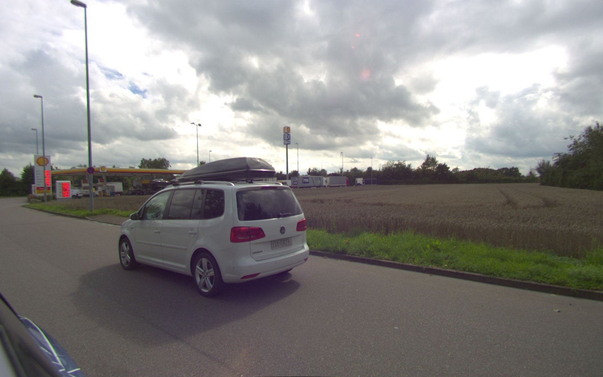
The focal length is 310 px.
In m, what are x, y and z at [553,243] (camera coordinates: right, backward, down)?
(5.11, -6.24, 1.09)

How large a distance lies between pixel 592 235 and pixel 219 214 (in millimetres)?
6830

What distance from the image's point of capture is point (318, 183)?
442cm

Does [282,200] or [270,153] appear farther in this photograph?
[270,153]

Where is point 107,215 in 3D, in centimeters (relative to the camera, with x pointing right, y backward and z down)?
(-1114, -1839, 163)

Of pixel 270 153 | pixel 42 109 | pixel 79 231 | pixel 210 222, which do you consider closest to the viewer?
pixel 210 222

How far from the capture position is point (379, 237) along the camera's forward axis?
24.1 feet

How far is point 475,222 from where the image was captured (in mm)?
6960

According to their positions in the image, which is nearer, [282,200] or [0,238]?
[282,200]

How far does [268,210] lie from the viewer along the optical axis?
379cm

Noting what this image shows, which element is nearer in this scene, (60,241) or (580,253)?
(580,253)

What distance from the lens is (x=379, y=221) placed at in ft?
27.3

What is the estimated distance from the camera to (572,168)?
1776 inches

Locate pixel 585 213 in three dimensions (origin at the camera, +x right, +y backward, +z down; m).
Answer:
(9.06, -9.82, 0.80)

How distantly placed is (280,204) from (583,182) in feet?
155

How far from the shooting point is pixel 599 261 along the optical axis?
5150 mm

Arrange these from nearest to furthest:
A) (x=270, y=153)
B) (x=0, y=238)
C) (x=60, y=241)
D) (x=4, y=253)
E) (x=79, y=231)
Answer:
(x=270, y=153) → (x=4, y=253) → (x=60, y=241) → (x=0, y=238) → (x=79, y=231)

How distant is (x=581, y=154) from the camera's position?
147 feet

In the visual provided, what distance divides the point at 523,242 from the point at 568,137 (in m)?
54.3

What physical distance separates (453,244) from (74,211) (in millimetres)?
24503

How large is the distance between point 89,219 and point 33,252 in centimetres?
1079

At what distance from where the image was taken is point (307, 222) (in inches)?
156

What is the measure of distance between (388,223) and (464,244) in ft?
7.10
